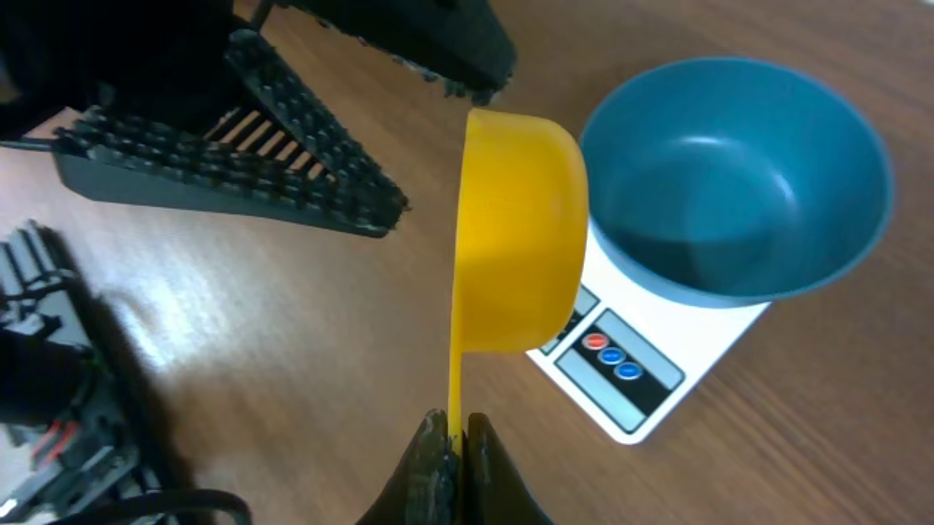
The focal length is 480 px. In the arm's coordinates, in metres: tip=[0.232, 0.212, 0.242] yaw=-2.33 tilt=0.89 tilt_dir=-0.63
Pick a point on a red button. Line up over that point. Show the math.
Red button: at (594, 340)
Spot straight below the gripper: (519, 473)
Error right in the picture ~ 0.056 m
Error up in the picture ~ 0.085 m
Picture right, in the arm's axes = (cos(yaw), sin(yaw)) = (cos(-2.33), sin(-2.33)) = (-0.688, -0.725)
Picture up, in the arm's axes = (-sin(yaw), cos(yaw)) = (0.725, -0.688)
Move = error right * picture right + error up * picture up = 0.056 * (-0.688, -0.725) + 0.085 * (0.725, -0.688) = (0.023, -0.099) m
Target = tip + move = (0.232, 0.212) + (0.023, -0.099) = (0.255, 0.113) m
Distance to move = sqrt(0.023**2 + (-0.099)**2) = 0.102 m
Lined up before the move (within 0.02 m)? 0.102 >= 0.02, so no
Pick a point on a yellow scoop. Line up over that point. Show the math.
Yellow scoop: at (523, 174)
Spot straight below the gripper: (519, 473)
Error right in the picture ~ 0.015 m
Error up in the picture ~ 0.048 m
Picture right, in the arm's axes = (cos(yaw), sin(yaw)) = (cos(-2.33), sin(-2.33)) = (-0.688, -0.725)
Picture up, in the arm's axes = (-sin(yaw), cos(yaw)) = (0.725, -0.688)
Move = error right * picture right + error up * picture up = 0.015 * (-0.688, -0.725) + 0.048 * (0.725, -0.688) = (0.024, -0.044) m
Target = tip + move = (0.232, 0.212) + (0.024, -0.044) = (0.256, 0.168) m
Distance to move = sqrt(0.024**2 + (-0.044)**2) = 0.050 m
Lined up before the move (within 0.02 m)? 0.050 >= 0.02, so no
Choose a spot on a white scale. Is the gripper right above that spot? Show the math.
White scale: at (639, 343)
Spot straight below the gripper: (519, 473)
Error right in the picture ~ 0.086 m
Error up in the picture ~ 0.081 m
Picture right, in the arm's axes = (cos(yaw), sin(yaw)) = (cos(-2.33), sin(-2.33)) = (-0.688, -0.725)
Picture up, in the arm's axes = (-sin(yaw), cos(yaw)) = (0.725, -0.688)
Move = error right * picture right + error up * picture up = 0.086 * (-0.688, -0.725) + 0.081 * (0.725, -0.688) = (0.000, -0.118) m
Target = tip + move = (0.232, 0.212) + (0.000, -0.118) = (0.232, 0.094) m
Distance to move = sqrt(0.000**2 + (-0.118)**2) = 0.118 m
Lined up (within 0.02 m)? 0.118 >= 0.02, so no
